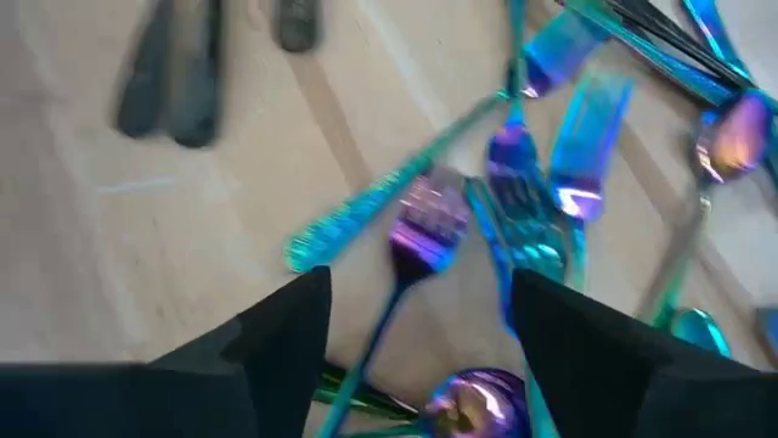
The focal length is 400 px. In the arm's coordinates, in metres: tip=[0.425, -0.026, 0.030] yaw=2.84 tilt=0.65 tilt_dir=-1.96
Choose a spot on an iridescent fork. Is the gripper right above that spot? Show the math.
Iridescent fork: at (419, 231)
Where the gripper would land: (407, 299)
Error right in the image ≈ 0.004 m
Error up in the image ≈ 0.024 m
Image right, in the arm's axes = (cos(yaw), sin(yaw)) = (cos(2.84), sin(2.84)) = (-0.955, 0.297)
Image up, in the arm's axes = (-sin(yaw), cos(yaw)) = (-0.297, -0.955)
Move = error right × image right + error up × image up = 0.004 × (-0.955, 0.297) + 0.024 × (-0.297, -0.955) = (-0.011, -0.022) m
Target = tip + move = (0.425, -0.026) + (-0.011, -0.022) = (0.414, -0.048) m
Length of the move = √((-0.011)² + (-0.022)²) = 0.025 m
Lined up (within 0.02 m)? 0.025 ≥ 0.02, so no
